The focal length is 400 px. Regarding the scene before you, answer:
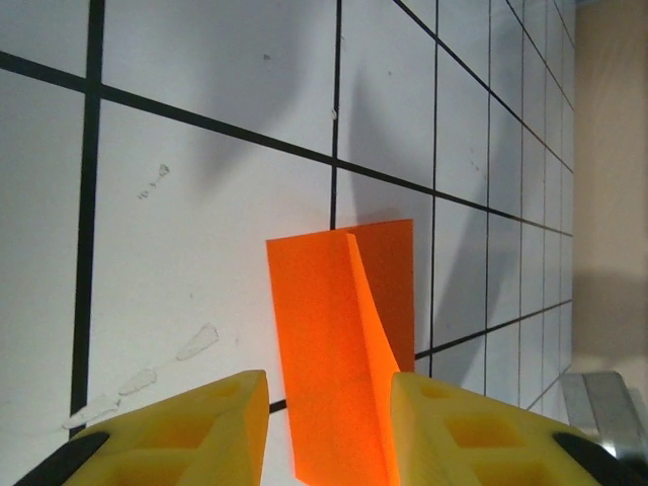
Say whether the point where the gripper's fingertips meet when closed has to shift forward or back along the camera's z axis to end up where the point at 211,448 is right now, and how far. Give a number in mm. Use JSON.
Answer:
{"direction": "back", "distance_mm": 33}

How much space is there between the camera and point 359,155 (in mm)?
193

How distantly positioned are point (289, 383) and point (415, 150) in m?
0.151

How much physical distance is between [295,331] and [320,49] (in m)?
0.120

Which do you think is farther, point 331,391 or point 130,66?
point 331,391

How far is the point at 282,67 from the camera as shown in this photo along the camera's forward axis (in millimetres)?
155

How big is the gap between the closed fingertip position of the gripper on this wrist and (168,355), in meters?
0.054

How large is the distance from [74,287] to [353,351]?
12.3 cm

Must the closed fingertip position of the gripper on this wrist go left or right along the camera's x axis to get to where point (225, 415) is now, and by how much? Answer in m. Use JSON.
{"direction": "left", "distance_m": 0.018}

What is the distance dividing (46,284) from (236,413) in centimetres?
6.1

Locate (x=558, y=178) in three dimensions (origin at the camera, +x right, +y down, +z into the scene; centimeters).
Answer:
(32.1, -9.1, 54.0)

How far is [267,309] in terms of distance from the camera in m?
0.149

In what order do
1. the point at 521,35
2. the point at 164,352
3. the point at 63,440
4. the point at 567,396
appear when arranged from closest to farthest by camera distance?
the point at 63,440 → the point at 164,352 → the point at 567,396 → the point at 521,35

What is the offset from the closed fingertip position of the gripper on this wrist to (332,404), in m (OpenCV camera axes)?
(0.003, 0.036, 0.082)

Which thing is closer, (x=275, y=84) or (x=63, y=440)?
(x=63, y=440)

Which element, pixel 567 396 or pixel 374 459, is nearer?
pixel 567 396

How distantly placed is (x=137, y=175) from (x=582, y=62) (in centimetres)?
80.2

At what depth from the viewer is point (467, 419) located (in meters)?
0.071

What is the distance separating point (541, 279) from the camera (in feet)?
1.533

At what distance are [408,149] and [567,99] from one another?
512 mm

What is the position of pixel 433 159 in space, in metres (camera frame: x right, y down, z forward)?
(0.071, -0.054, 0.253)

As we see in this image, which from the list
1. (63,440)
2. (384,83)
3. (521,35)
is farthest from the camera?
(521,35)

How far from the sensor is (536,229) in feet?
1.477

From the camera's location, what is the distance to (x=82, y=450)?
0.060 m

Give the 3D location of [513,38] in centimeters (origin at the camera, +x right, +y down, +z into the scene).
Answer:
(18.5, -20.0, 38.3)

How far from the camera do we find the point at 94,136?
104mm

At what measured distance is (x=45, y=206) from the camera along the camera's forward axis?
96 millimetres
